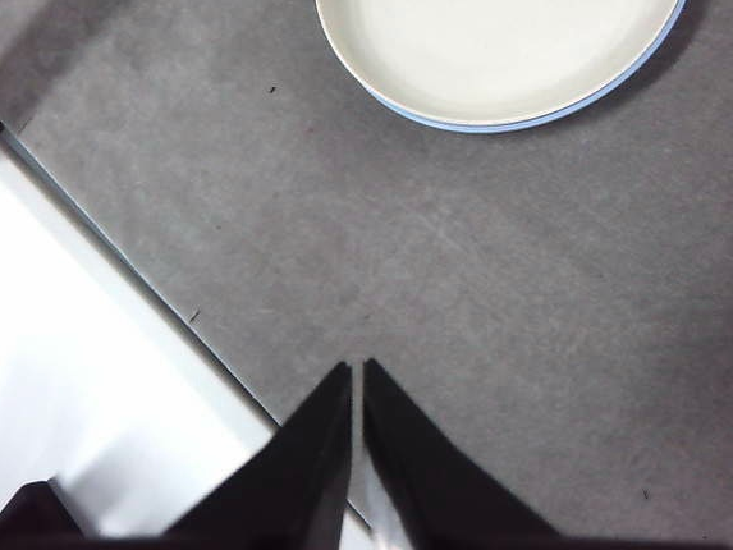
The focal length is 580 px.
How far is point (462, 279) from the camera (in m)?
0.319
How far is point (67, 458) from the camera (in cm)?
36.9
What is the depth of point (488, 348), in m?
0.307
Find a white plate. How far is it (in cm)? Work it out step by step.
Pixel: (473, 32)
Edges: (326, 33), (665, 33)
Span in pixels = 665 − 326 = 339 px
Real span ≈ 18.3 cm
Depth = focal length × real span / span in pixels = 580 × 18.3 / 339 = 31.3 cm
